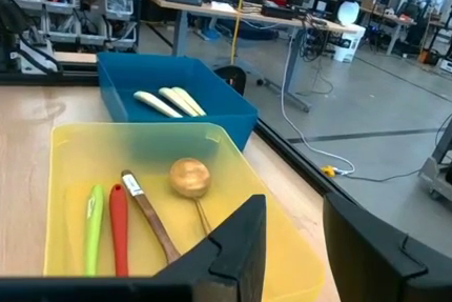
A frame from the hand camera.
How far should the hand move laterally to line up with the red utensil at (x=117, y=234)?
14.5 centimetres to the left
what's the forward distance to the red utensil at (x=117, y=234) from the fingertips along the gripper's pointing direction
approximately 17.0 centimetres
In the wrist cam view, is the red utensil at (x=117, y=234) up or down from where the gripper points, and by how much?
13.0 centimetres down
